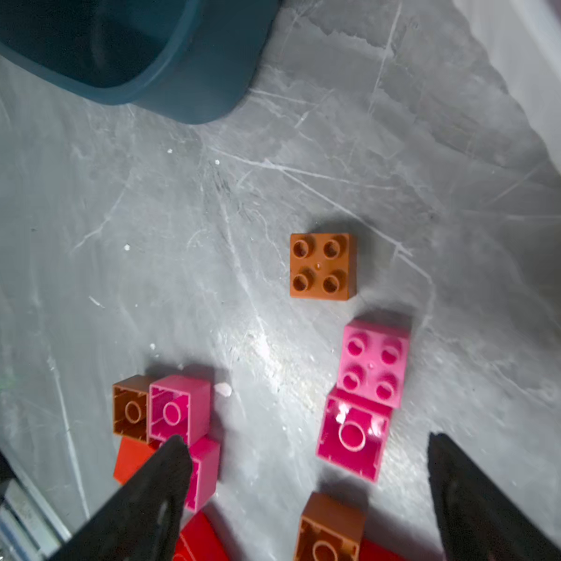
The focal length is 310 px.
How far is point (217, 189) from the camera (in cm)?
20.3
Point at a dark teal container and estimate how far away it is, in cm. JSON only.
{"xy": [164, 55], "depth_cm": 12.8}
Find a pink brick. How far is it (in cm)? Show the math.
Location: (373, 345)
Edge pixels: (366, 398), (380, 326)
Apparent size = √((380 − 366)² + (398 − 326)²) = 73 px
Real size ≈ 3.4 cm
Distance from the camera = focal length × real size / apparent size = 310 × 3.4 / 73 = 14.4 cm
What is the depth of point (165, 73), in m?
0.132
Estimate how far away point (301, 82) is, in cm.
18.1
